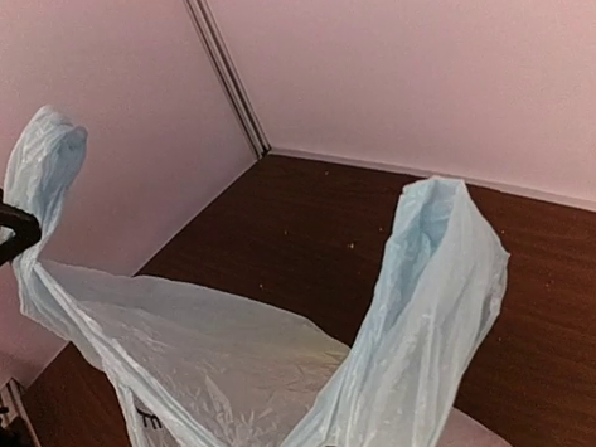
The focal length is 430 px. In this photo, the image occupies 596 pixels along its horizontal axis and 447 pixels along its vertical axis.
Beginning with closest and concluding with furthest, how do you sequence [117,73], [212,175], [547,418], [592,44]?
[547,418] < [592,44] < [117,73] < [212,175]

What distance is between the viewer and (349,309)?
51.8 centimetres

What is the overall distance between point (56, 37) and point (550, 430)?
0.870m

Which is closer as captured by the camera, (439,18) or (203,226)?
(439,18)

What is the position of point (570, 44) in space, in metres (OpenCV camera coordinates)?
(0.312, -0.215, 0.398)

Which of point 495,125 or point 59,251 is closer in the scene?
point 495,125

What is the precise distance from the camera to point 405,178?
68.3cm

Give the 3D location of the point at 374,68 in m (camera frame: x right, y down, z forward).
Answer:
(0.115, -0.241, 0.626)

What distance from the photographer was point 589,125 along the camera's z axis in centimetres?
44.2

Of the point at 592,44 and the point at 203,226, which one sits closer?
the point at 592,44

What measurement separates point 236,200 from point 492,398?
589 millimetres

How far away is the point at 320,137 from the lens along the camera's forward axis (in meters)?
0.822

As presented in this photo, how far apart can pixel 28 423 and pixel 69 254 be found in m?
0.303

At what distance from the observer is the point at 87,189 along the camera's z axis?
70.6 cm

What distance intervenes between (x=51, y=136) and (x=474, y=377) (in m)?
0.412

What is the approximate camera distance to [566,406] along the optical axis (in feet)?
1.050

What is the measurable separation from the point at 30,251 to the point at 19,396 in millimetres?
611

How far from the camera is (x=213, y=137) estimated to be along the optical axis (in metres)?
0.897

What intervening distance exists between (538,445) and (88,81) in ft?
2.703

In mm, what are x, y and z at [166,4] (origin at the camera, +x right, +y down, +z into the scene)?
(-266, -428, 742)

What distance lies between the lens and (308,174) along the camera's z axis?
0.800 metres

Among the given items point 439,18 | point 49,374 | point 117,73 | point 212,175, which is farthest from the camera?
point 212,175

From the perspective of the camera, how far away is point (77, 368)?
0.615 m
